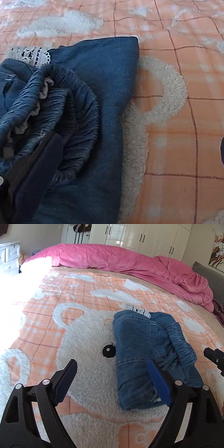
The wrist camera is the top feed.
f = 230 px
1. What depth does the camera see the spot at column 120, row 157 at in cm? Digits only.
16.6
2. What's the depth to the pants at column 85, row 120 in cm? Digits only.
17.3
3. In this image, is the waistband at column 66, row 113 over 8.2 cm away from the camera?
Yep
4. Tell me how far into the scene the spot at column 46, row 111 sits, measured from the camera. (in cm) Digits only.
16.3
